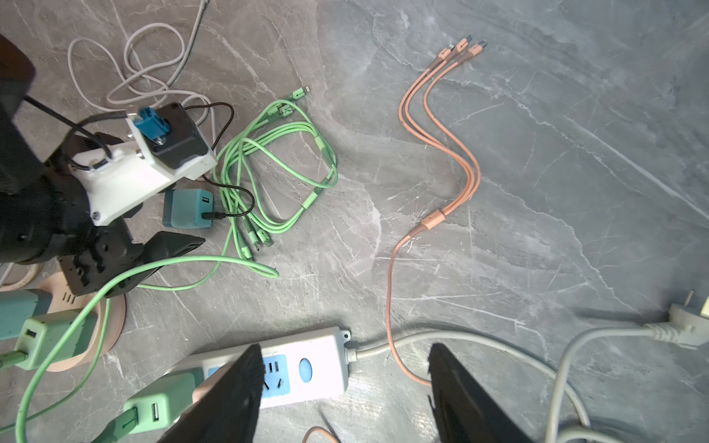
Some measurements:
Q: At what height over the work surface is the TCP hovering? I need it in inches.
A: The drop is 7.0 inches.
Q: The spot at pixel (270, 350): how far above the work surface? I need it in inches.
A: It's 1.1 inches up.
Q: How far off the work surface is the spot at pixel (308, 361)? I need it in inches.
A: Its height is 1.1 inches.
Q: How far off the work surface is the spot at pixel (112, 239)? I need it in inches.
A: It's 4.5 inches up.
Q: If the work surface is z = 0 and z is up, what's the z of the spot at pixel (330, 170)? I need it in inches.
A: It's 0.0 inches up.
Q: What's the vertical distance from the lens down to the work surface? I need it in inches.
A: The camera is at 10.9 inches.
